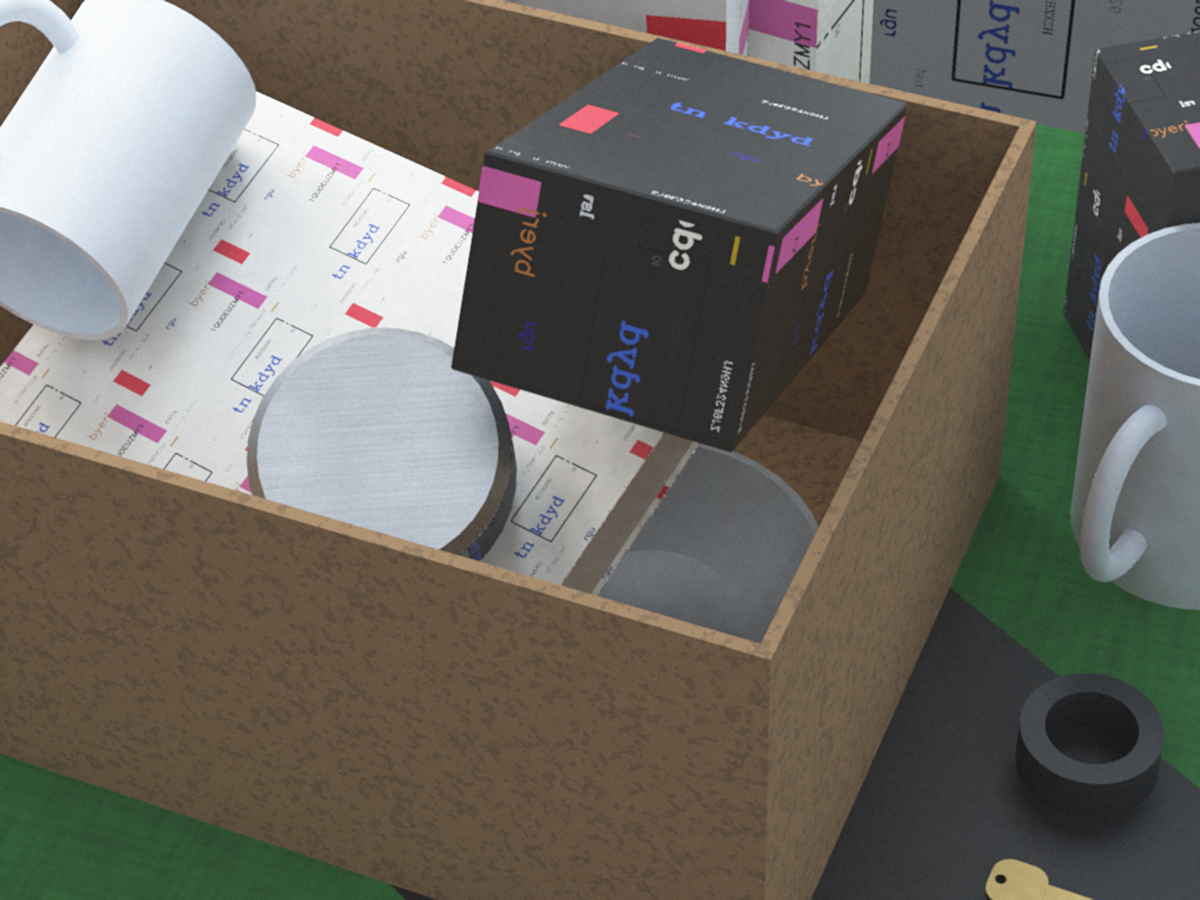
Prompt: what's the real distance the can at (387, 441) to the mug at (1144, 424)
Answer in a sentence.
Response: The straight-line distance between the can at (387, 441) and the mug at (1144, 424) is 26.0 cm.

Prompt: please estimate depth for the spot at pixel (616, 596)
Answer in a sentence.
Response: The z-distance from the camera to the spot at pixel (616, 596) is 101.1 cm.

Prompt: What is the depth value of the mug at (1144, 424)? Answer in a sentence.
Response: Along the camera's viewing axis, the mug at (1144, 424) is 94.2 cm out.

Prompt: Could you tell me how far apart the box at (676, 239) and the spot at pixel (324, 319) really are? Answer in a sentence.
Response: In the real scene, the box at (676, 239) and the spot at pixel (324, 319) are separated by 19.9 cm, point to point.

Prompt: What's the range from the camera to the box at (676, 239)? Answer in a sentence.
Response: The distance between the lens and the box at (676, 239) is 80.2 cm.

